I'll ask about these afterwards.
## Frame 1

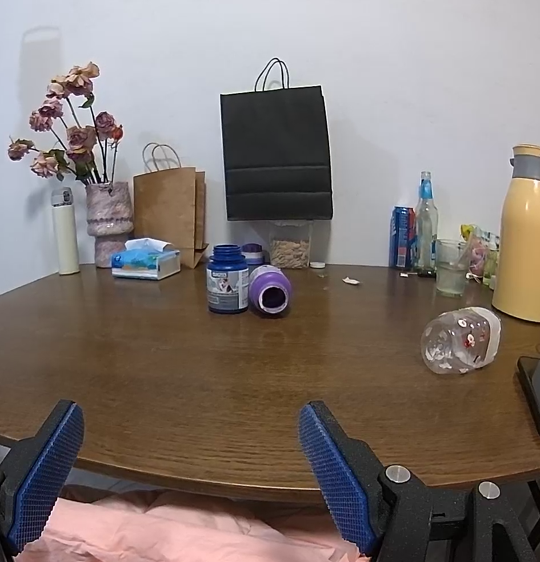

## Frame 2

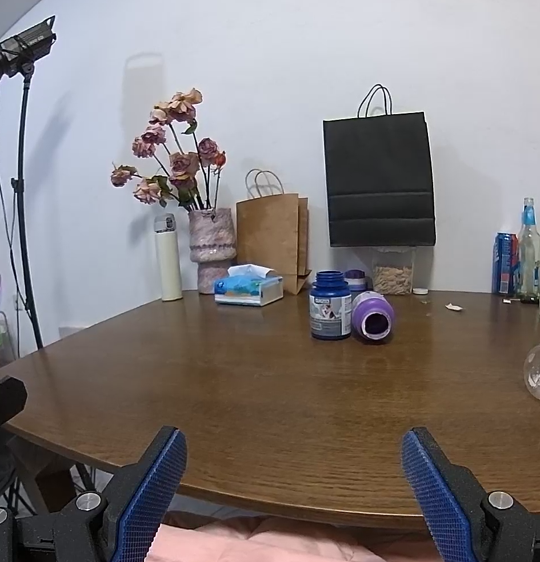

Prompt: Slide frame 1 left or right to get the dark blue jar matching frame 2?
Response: Right.

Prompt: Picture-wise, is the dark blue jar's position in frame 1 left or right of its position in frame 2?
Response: Left.

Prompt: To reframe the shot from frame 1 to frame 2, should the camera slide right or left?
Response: Left.

